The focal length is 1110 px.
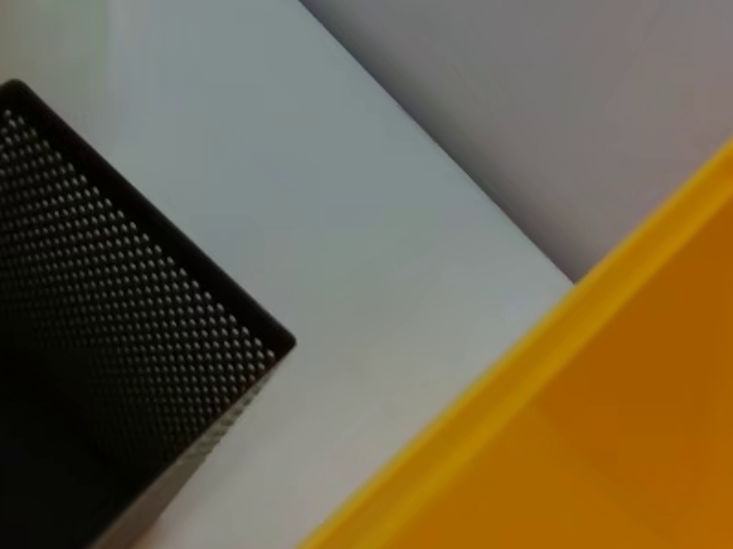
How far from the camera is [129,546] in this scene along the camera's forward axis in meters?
0.28

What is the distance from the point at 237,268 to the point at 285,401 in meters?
0.04

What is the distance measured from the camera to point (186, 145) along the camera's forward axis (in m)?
0.35

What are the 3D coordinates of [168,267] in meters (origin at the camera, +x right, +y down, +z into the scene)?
(-0.038, -0.001, 0.213)

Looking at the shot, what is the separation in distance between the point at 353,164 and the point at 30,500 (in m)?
0.16

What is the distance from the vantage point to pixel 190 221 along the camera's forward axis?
13.30 inches

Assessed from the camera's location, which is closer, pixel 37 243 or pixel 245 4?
pixel 37 243

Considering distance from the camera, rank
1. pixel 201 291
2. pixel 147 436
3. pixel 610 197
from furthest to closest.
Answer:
pixel 610 197
pixel 147 436
pixel 201 291

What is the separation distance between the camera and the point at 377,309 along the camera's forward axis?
1.146 feet

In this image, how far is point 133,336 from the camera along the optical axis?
23.4cm

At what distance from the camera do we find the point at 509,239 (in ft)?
1.27

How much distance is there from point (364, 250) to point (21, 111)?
0.551ft

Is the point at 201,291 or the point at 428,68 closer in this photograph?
the point at 201,291

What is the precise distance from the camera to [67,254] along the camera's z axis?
228 mm

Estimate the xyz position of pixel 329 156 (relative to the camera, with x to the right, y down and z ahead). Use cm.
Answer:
(-1.2, -3.9, 37.2)

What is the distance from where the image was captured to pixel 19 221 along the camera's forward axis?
229 millimetres

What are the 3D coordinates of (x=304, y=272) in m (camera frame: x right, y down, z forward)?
(-0.019, -0.001, 0.345)

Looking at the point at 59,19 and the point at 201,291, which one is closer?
the point at 201,291

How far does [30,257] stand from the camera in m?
0.24

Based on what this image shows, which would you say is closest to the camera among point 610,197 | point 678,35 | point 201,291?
point 201,291

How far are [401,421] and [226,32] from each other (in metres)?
0.15

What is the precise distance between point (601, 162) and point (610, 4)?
0.05 m

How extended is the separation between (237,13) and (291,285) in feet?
0.35
